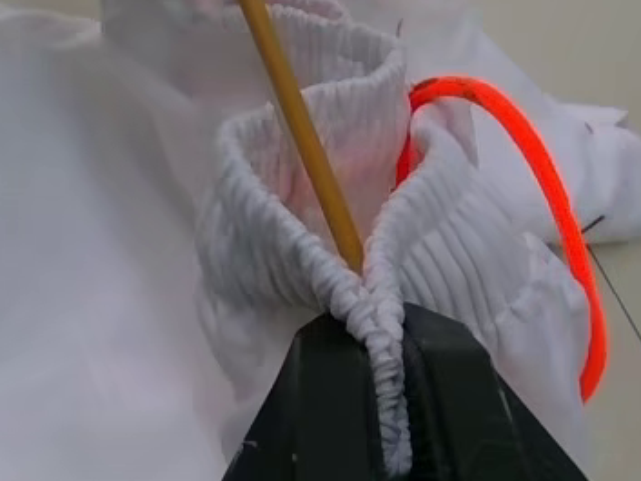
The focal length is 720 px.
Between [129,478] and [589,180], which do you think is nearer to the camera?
[129,478]

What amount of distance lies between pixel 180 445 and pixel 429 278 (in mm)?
125

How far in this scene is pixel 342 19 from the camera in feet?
0.456

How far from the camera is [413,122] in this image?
0.412 ft

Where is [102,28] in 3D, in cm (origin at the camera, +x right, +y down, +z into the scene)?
(-7.3, -7.1, 24.1)

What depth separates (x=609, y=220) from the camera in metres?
0.316

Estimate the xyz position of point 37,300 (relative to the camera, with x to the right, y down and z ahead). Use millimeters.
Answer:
(-87, 18, 216)

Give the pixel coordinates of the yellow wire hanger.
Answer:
(271, 64)

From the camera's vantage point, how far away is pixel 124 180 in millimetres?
243

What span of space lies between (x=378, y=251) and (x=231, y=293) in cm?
2.3

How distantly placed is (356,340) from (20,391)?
0.154 metres

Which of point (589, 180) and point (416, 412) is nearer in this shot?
point (416, 412)

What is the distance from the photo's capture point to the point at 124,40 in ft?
0.749

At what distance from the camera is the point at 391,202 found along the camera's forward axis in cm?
10.4

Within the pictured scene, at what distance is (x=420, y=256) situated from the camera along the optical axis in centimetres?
10.3

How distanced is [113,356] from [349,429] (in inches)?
6.36

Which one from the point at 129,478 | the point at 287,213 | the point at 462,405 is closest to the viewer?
the point at 462,405

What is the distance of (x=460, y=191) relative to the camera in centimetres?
11.2
